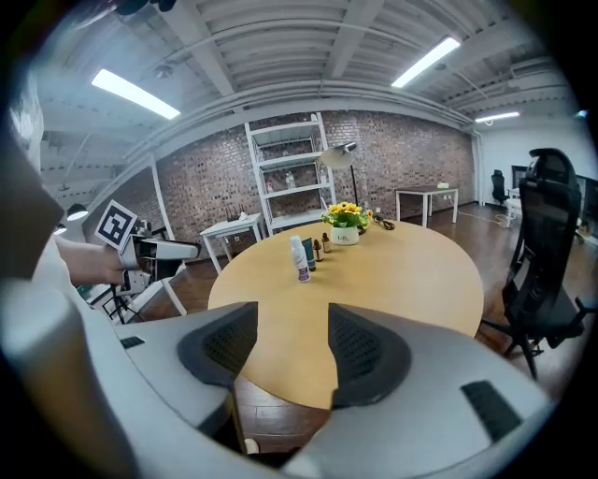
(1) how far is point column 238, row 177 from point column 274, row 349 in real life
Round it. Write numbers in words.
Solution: two hundred sixty-three centimetres
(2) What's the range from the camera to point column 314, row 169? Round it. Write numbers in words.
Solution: two hundred thirty-six centimetres
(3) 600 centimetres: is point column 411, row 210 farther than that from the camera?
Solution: no
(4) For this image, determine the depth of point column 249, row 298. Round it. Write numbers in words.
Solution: thirty-eight centimetres
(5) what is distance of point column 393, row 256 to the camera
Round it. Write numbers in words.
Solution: forty-three centimetres
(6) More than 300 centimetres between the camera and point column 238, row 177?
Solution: no
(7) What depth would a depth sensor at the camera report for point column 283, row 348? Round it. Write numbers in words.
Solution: twenty-three centimetres
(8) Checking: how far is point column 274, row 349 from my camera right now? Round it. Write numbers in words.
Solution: twenty-three centimetres
